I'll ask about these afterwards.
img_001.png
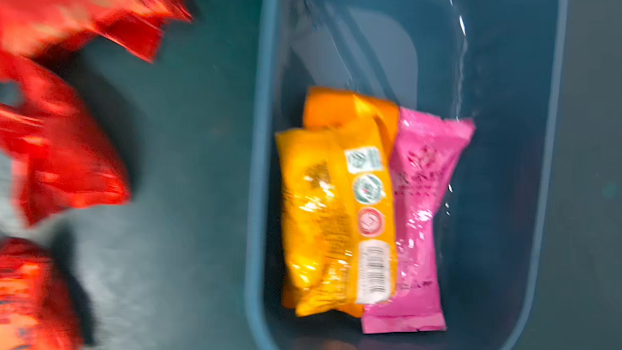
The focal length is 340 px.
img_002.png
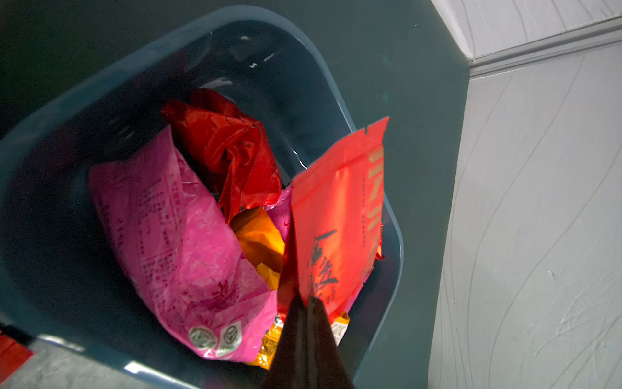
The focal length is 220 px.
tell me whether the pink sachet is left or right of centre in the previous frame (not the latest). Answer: Right
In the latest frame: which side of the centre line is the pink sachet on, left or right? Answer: Left
